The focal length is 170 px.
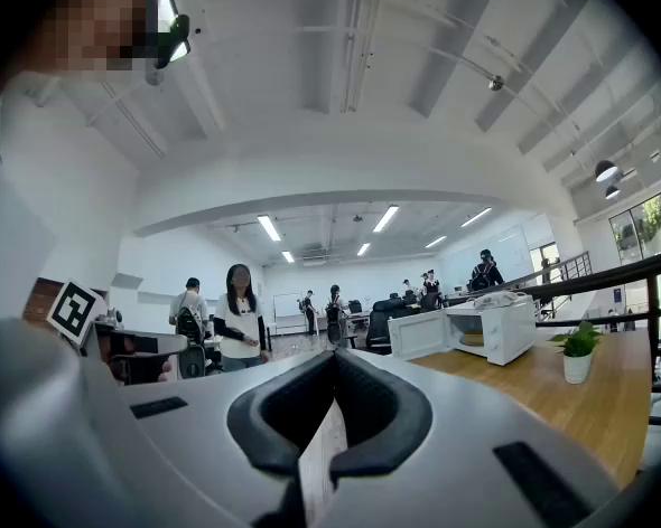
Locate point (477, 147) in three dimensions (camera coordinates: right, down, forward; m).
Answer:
(2.431, -1.971, 1.917)

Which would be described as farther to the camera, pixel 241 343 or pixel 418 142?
pixel 418 142

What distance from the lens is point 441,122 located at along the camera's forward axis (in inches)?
75.44

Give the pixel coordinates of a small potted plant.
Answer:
[577, 352]

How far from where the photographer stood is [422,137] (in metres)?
1.79

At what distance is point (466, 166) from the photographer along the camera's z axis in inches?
68.91

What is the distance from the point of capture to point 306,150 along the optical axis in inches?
62.92

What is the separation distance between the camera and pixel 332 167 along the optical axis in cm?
156.4

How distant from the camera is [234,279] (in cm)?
134.6

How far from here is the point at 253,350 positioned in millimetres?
1257

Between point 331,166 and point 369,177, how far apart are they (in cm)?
39.8

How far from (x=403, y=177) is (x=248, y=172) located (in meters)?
1.61

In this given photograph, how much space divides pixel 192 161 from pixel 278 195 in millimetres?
1333

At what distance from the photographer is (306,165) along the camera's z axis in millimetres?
1556

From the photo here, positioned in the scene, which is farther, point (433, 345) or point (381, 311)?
point (381, 311)

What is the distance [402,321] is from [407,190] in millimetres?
1341

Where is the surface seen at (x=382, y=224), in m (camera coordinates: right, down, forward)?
(1.250, -0.962, 3.913)

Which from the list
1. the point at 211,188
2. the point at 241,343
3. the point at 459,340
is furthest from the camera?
the point at 211,188
